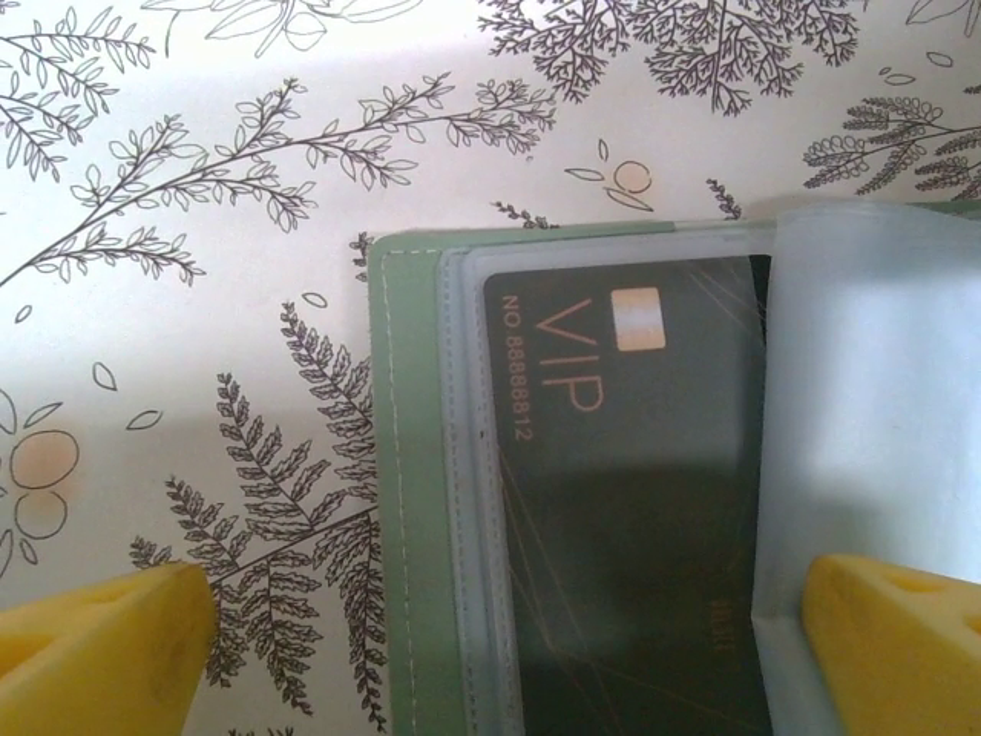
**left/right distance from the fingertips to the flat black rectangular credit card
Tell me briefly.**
Close to 23 mm right.

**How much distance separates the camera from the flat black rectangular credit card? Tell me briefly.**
Estimated at 97 mm.

